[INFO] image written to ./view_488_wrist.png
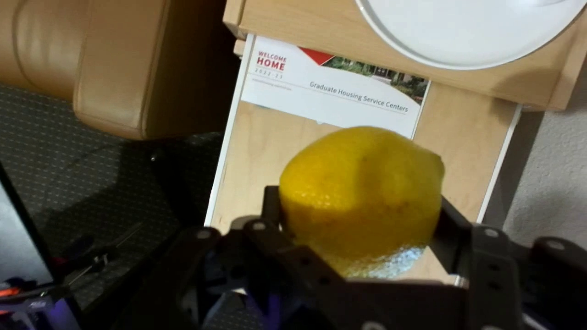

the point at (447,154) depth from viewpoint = 433 millimetres
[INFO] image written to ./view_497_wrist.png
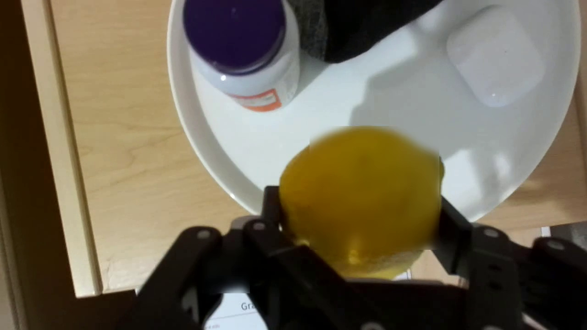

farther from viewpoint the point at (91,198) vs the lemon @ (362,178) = The point at (91,198)
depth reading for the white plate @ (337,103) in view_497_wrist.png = 238 millimetres
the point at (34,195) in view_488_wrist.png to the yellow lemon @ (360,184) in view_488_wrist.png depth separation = 1087 millimetres
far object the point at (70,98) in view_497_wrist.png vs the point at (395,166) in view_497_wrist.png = The point at (70,98) in view_497_wrist.png
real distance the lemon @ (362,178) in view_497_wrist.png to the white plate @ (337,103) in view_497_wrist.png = 115 millimetres
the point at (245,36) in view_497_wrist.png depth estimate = 130 millimetres
